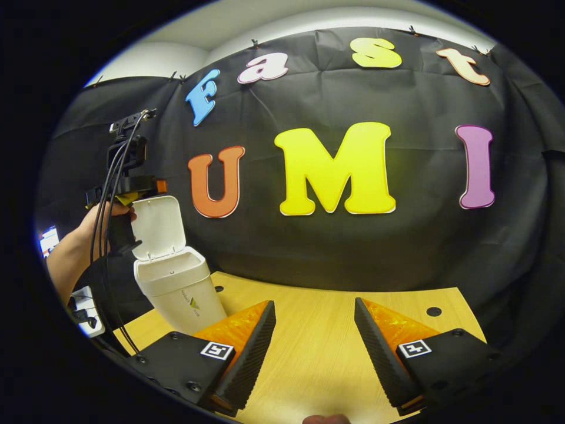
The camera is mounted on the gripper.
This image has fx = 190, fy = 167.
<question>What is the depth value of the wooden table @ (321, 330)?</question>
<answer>Estimated at 0.443 m.</answer>
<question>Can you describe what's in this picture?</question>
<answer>A fisheye view past two gripper fingers shows a wooden table with a white open-lidded bin, a hand holding a device on the left, and colourful letters spelling "Fast UMI" on a black curtain.</answer>
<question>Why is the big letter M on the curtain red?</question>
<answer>The big letter M is actually yellow, not red.</answer>
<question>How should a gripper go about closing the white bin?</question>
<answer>Push the raised lid gently over from behind while keeping the bin steady so it doesn't tip.</answer>
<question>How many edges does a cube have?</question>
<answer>Twelve edges</answer>
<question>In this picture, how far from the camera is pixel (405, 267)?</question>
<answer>Estimated at 0.496 m.</answer>
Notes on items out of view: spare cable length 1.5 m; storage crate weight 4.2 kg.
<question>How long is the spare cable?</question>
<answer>1.5 m</answer>
